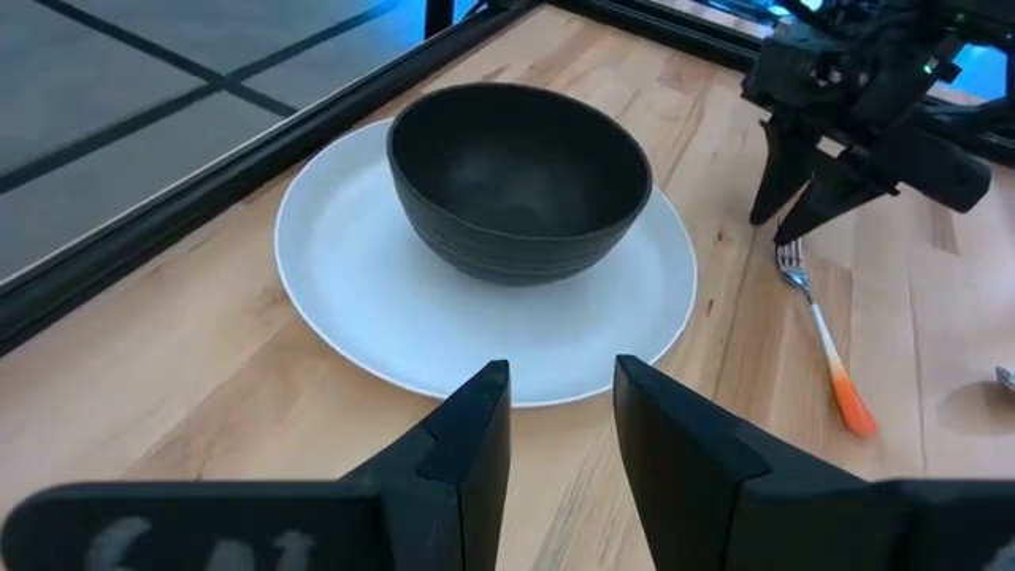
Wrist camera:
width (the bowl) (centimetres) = 14
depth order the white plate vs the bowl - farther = bowl
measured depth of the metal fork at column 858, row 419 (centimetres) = 29
